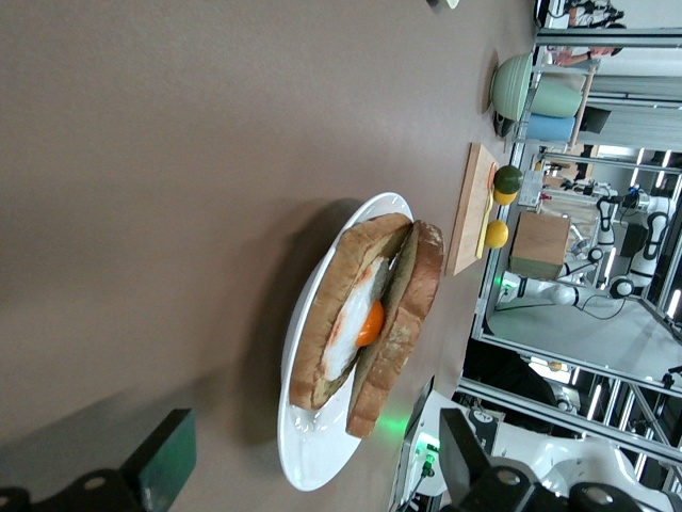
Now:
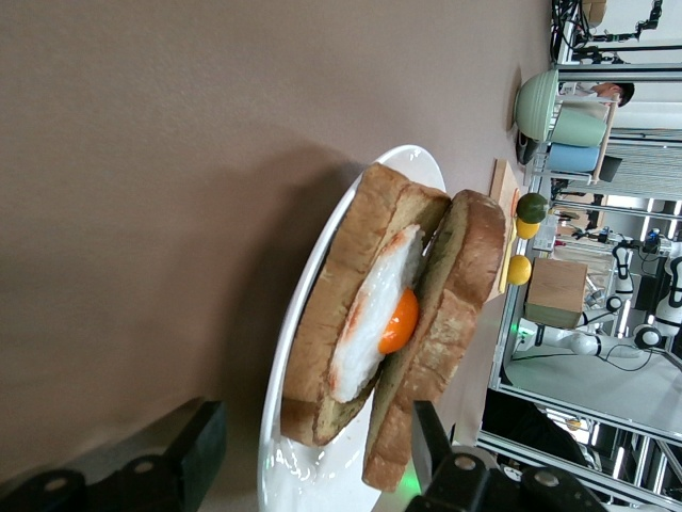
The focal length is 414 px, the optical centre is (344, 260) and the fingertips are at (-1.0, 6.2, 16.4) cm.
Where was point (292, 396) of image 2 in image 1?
[295, 379]
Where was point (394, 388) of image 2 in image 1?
[367, 370]
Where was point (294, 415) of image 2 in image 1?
[298, 391]
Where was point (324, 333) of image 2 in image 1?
[316, 339]
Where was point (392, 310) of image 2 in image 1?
[364, 319]
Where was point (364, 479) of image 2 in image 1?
[347, 431]
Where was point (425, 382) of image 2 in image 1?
[387, 367]
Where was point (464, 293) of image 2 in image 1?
[412, 310]
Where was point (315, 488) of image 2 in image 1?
[314, 436]
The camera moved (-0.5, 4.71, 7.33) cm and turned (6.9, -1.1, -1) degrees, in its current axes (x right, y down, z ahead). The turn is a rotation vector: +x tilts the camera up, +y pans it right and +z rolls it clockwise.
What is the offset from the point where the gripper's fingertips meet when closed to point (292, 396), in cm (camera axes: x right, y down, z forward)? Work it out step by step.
Same point in image 1: (295, 379)
Lens distortion: small
Corrected for the turn = (295, 379) rotated by (-6.9, 1.1, 1) degrees = (299, 434)
Disparity in y = 434 - 396 = 38 px
Pixels from centre = 434 - 260 = 174 px
Depth = (focal length * move down - pixels from centre * move ahead) / disparity = (414 * 4.71 - 174 * 7.33) / 38 = (1949.94 - 1275.42) / 38 = 674.52 / 38 = 17.8 cm
Right of the camera = (x - centre x) * depth / focal length = (292 - 344) * 17.8 / 414 = -2.2 cm
Down from the camera = (y - centre y) * depth / focal length = (396 - 260) * 17.8 / 414 = 5.8 cm
Offset = (right, down, depth) - fingertips = (-2.2, 5.8, 17.8) - (-1.0, 6.2, 16.4) = (-1.2, -0.4, 1.4) cm
Between the fingers? maybe
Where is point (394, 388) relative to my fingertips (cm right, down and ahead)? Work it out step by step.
Same point in image 1: (367, 370)
Lens distortion: small
Corrected for the turn = (367, 370) rotated by (-6.9, 1.1, 1) degrees = (374, 426)
Disparity in y = 426 - 388 = 38 px
Pixels from centre = 426 - 260 = 166 px
Depth = (focal length * move down - pixels from centre * move ahead) / disparity = (414 * 4.71 - 166 * 7.33) / 38 = (1949.94 - 1216.78) / 38 = 733.16 / 38 = 19.3 cm
Right of the camera = (x - centre x) * depth / focal length = (394 - 344) * 19.3 / 414 = 2.3 cm
Down from the camera = (y - centre y) * depth / focal length = (388 - 260) * 19.3 / 414 = 6.0 cm
Offset = (right, down, depth) - fingertips = (2.3, 6.0, 19.3) - (-1.0, 6.2, 16.4) = (3.3, -0.2, 2.9) cm
Between the fingers? no
